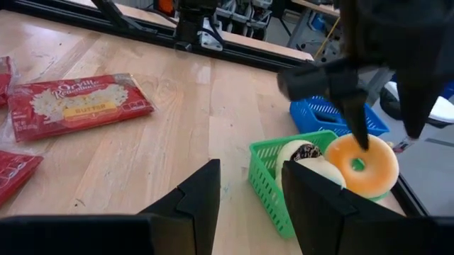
For someone facing the lens head-on, which arm, right or left, would have to reach across their body to touch the donut at pixel (x=371, y=181)? Answer: right
Moving the donut at pixel (x=371, y=181) away from the photo's centre by pulling: which side is the puller on, right or left? Answer: right
